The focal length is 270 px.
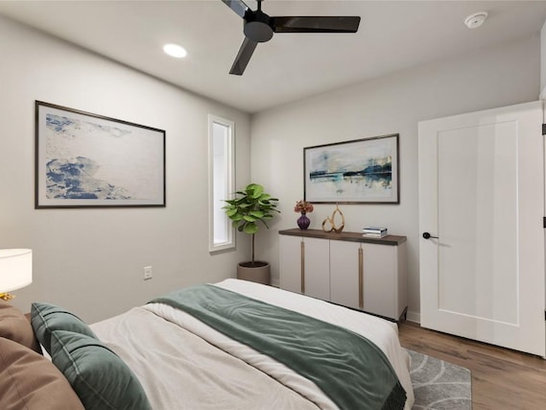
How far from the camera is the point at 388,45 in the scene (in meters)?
2.39

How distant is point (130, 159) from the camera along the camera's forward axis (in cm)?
285

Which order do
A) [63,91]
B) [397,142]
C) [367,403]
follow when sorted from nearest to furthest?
1. [367,403]
2. [63,91]
3. [397,142]

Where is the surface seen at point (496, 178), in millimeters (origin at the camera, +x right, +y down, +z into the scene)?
(1917, -230, 2232)

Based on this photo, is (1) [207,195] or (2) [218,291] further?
(1) [207,195]

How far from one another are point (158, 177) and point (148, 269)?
3.32 ft

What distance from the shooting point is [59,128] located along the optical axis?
2.38 m

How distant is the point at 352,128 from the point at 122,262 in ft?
9.68

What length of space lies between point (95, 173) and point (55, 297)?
1.11 meters

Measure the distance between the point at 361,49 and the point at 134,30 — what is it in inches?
76.7

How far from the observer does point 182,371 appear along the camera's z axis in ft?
3.75

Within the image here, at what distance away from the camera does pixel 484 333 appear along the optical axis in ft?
7.48

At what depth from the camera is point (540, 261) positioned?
205 centimetres

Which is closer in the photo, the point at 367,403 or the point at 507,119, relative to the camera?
the point at 367,403

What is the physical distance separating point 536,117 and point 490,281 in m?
1.39

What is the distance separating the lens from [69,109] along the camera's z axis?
2416 mm

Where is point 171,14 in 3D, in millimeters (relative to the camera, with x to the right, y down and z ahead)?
(-755, -1422, 2056)

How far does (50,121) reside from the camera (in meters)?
2.32

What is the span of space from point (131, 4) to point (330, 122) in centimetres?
232

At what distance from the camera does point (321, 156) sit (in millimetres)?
3522

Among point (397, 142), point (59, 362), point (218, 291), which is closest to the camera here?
point (59, 362)

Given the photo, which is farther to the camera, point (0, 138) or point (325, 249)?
point (325, 249)

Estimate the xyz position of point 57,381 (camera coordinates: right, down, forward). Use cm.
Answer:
(-55, 45, 71)
